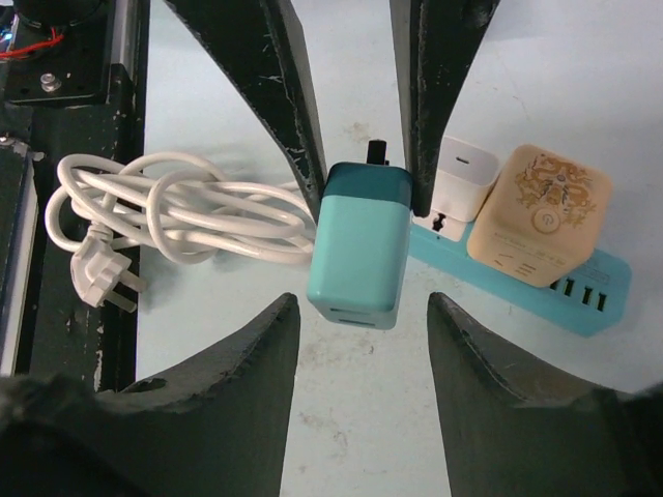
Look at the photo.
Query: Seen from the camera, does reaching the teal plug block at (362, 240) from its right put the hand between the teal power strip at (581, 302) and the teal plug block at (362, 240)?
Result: yes
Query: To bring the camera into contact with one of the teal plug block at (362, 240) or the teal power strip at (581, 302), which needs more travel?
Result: the teal power strip
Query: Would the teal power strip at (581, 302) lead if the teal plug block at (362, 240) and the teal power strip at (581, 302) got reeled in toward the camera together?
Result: no
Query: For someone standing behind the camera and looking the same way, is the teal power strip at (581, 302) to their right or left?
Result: right
